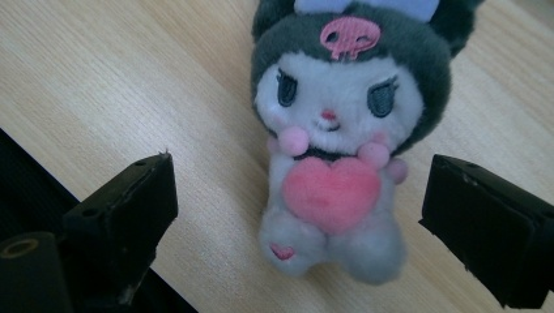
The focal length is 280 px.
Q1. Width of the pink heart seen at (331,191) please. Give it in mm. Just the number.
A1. 27

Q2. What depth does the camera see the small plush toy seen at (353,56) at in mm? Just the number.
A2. 89

